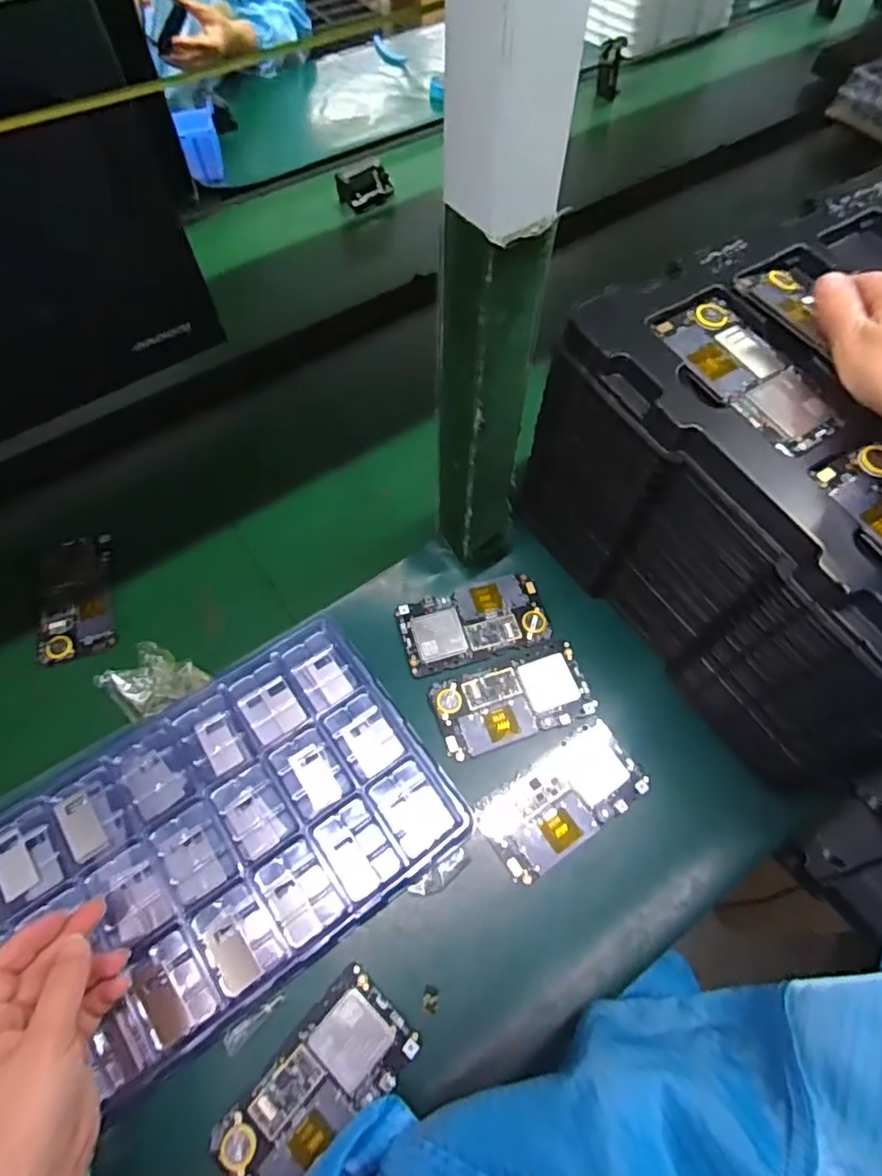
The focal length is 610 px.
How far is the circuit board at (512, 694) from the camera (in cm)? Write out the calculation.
Endpoints: (440, 726), (584, 677)
Physical size ≈ 12.3 cm
Apparent size = √((584 − 440)² + (726 − 677)²) = 152 px
Depth = focal length × physical size / apparent size = 610 × 12.3 / 152 = 49.4 cm
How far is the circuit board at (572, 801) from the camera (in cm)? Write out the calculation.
Endpoints: (494, 852), (625, 751)
Physical size ≈ 12.3 cm
Apparent size = √((625 − 494)² + (852 − 751)²) = 165 px
Depth = focal length × physical size / apparent size = 610 × 12.3 / 165 = 45.5 cm
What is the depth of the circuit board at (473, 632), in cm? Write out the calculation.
Endpoints: (403, 644), (543, 604)
Physical size ≈ 12.5 cm
Apparent size = √((543 − 403)² + (644 − 604)²) = 146 px
Depth = focal length × physical size / apparent size = 610 × 12.5 / 146 = 52.2 cm
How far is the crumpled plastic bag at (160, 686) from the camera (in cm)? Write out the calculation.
Endpoints: (124, 715), (191, 661)
Physical size ≈ 6.9 cm
Apparent size = √((191 − 124)² + (715 − 661)²) = 86 px
Depth = focal length × physical size / apparent size = 610 × 6.9 / 86 = 48.9 cm
